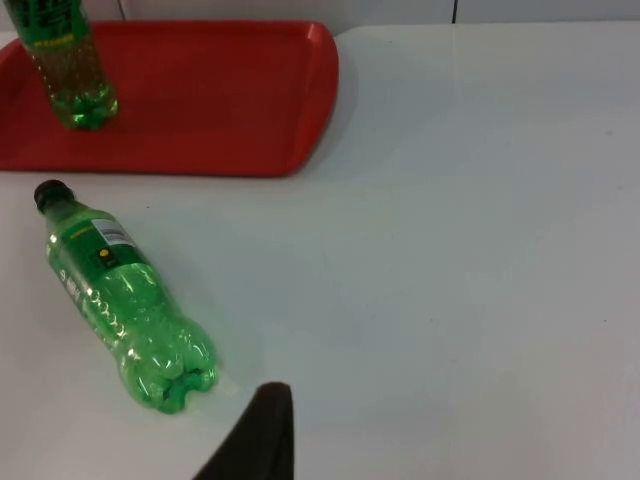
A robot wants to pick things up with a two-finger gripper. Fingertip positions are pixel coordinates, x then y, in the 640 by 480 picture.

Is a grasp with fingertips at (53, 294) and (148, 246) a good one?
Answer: Yes

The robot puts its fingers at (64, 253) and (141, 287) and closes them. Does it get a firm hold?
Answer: No

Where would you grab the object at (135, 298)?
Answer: [[56, 304], [155, 251]]

